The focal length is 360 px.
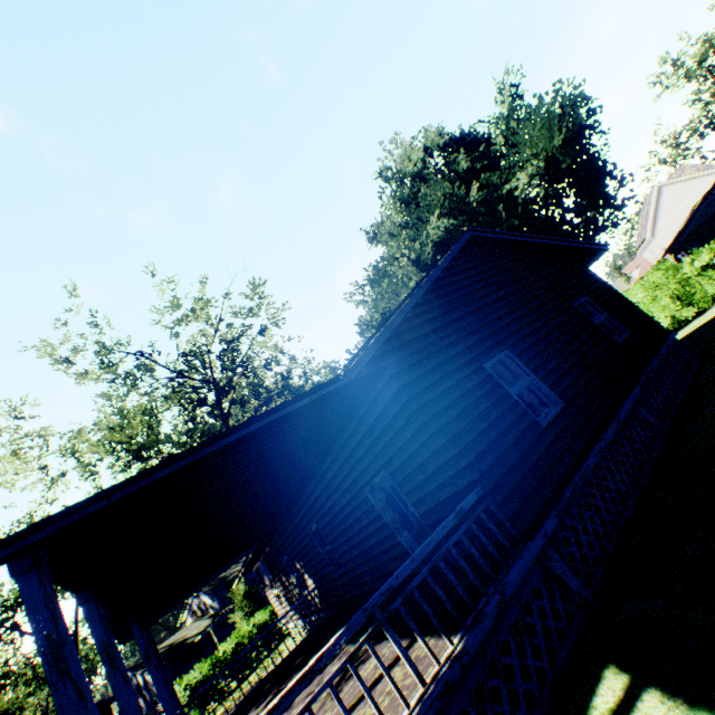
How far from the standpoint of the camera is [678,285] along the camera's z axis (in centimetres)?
1662

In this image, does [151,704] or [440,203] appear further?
[151,704]

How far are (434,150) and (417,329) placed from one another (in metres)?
32.2

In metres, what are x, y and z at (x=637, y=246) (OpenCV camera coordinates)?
(42.93, -17.05, 54.84)

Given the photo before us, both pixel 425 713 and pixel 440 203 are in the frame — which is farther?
pixel 440 203

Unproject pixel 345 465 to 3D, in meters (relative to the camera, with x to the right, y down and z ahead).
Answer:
(-0.28, 2.55, 8.46)

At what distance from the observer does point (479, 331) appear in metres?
7.93

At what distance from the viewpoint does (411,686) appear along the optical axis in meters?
4.28

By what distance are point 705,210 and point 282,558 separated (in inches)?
2097

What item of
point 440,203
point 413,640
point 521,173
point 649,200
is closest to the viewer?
point 413,640

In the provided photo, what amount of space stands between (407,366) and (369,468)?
2.64 m

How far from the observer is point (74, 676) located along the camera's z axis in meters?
2.98

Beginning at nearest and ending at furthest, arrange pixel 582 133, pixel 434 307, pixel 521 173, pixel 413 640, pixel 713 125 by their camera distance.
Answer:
pixel 413 640
pixel 434 307
pixel 582 133
pixel 521 173
pixel 713 125

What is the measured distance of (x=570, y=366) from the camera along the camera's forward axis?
8234 millimetres

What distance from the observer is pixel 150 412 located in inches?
935

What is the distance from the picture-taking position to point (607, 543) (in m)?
5.69

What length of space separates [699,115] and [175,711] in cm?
8033

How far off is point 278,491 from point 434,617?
522 cm

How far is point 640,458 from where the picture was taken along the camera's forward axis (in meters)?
7.20

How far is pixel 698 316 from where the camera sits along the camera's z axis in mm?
16781

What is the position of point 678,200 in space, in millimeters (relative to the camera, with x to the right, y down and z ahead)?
(42535, -20787, 47344)

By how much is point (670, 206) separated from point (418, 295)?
60605mm

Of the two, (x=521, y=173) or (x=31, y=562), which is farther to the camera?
(x=521, y=173)
